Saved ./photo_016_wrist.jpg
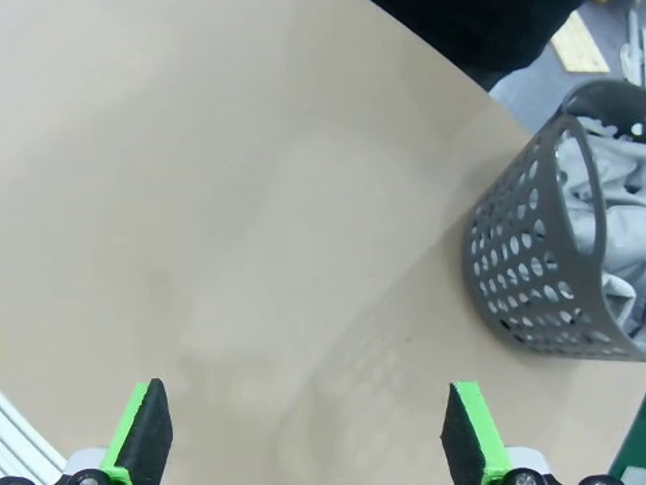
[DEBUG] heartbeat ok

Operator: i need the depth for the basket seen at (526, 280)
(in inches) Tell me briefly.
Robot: 14 inches, roughly.
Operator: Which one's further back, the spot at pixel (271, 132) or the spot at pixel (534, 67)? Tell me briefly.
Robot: The farther one is the spot at pixel (534, 67).
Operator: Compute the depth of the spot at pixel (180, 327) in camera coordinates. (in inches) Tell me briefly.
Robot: Close to 17 inches.
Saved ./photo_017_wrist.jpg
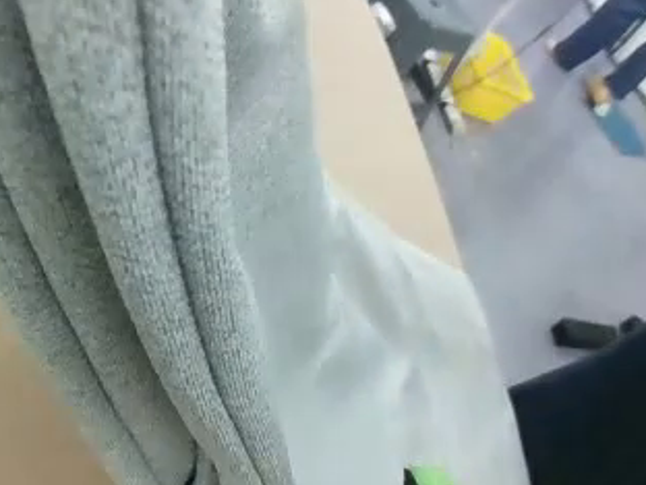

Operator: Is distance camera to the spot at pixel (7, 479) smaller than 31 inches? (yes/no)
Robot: Yes
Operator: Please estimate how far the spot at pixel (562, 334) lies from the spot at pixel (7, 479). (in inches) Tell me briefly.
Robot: It's about 78 inches.
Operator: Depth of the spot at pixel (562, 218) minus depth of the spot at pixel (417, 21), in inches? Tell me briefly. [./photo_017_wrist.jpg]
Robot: 20 inches.
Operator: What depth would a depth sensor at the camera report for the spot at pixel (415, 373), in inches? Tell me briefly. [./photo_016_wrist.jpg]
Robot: About 18 inches from the camera.
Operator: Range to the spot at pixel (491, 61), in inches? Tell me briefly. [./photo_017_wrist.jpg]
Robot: Estimated at 103 inches.
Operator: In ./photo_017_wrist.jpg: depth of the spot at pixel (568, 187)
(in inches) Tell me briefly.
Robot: Roughly 107 inches from the viewpoint.
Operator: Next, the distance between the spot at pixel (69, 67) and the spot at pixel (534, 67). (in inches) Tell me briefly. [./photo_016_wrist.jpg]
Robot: Roughly 77 inches.
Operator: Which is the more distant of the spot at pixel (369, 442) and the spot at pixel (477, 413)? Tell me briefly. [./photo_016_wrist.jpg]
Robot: The spot at pixel (369, 442), by depth.
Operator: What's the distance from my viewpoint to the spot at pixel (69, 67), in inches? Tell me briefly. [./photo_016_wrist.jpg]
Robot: The camera is 18 inches from the spot at pixel (69, 67).
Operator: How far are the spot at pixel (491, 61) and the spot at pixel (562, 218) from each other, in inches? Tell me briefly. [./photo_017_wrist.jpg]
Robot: 24 inches or so.
